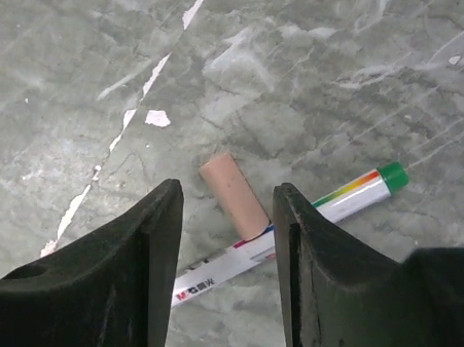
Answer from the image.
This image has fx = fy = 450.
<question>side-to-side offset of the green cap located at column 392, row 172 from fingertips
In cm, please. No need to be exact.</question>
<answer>Right 6 cm</answer>
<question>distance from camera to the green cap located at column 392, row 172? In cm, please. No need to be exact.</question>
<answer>15 cm</answer>
